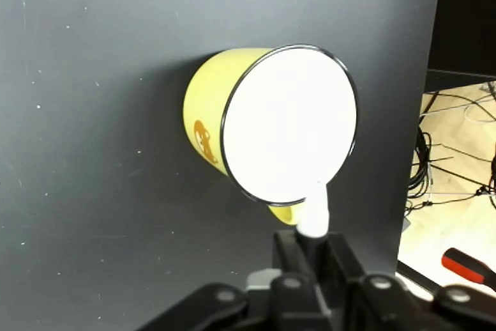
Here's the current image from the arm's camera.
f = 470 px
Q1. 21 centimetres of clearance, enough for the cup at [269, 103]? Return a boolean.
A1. true

